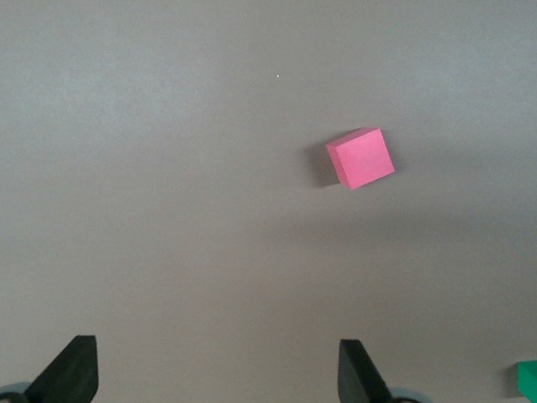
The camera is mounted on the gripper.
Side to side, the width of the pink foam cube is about 2.6 in.
